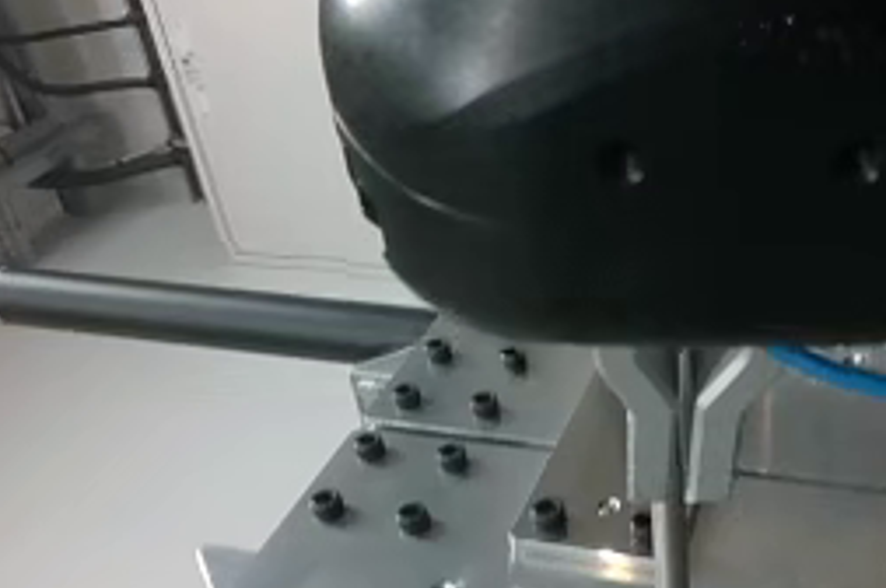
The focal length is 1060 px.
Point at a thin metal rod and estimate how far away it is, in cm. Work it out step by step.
Pixel: (253, 320)
Opposite edges: (133, 336), (139, 280)
Span in the image = sqrt((139 - 133)^2 + (336 - 280)^2) = 56 px
Physical span ≈ 2.7 cm
Depth = focal length * physical span / span in the image = 1060 * 2.7 / 56 = 51.1 cm
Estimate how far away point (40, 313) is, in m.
0.528
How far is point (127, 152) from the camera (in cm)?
214.2
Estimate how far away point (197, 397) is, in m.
1.643
